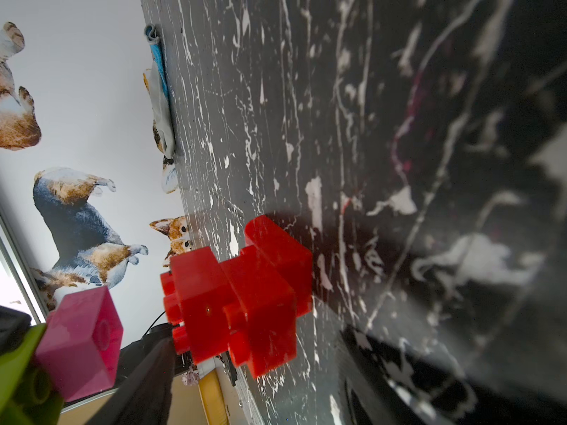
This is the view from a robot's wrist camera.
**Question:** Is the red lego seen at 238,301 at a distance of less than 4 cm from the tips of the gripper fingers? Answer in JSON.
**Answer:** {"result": true}

